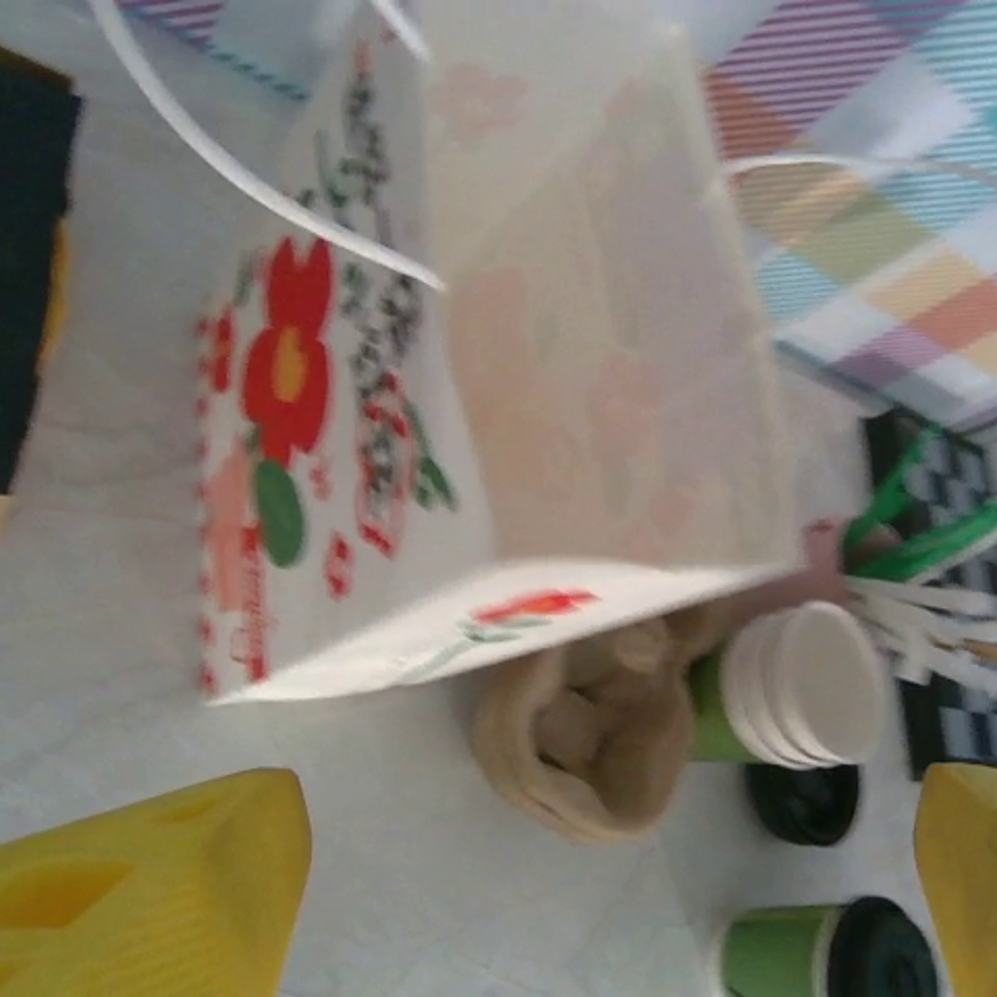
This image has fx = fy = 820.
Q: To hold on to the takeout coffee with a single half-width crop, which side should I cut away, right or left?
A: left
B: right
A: A
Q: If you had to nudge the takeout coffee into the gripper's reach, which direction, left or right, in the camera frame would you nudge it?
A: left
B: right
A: A
